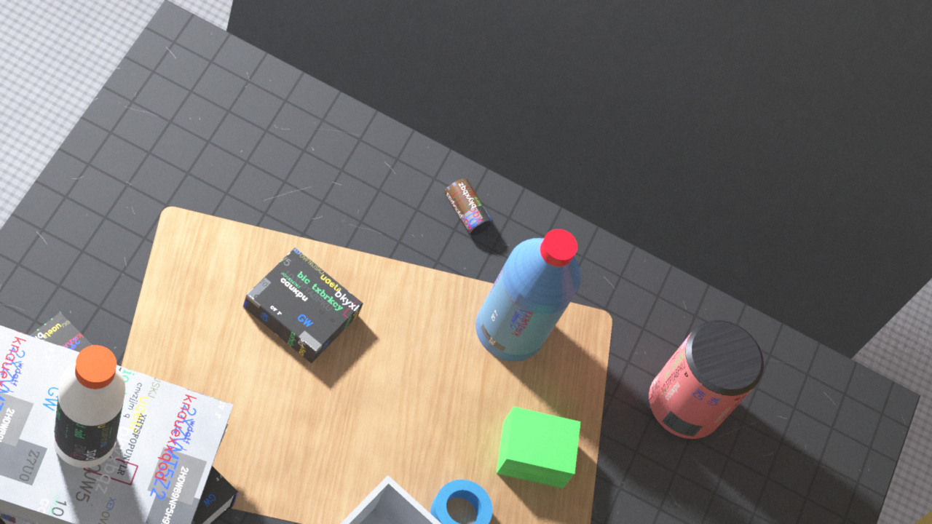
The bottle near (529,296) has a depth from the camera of one hundred fifty-nine centimetres.
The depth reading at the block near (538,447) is one hundred sixty-one centimetres.
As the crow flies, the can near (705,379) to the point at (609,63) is forty-nine centimetres.
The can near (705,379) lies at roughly one hundred sixty centimetres from the camera.
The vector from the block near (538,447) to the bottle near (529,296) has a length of fourteen centimetres.
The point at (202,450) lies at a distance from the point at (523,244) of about thirty-four centimetres.
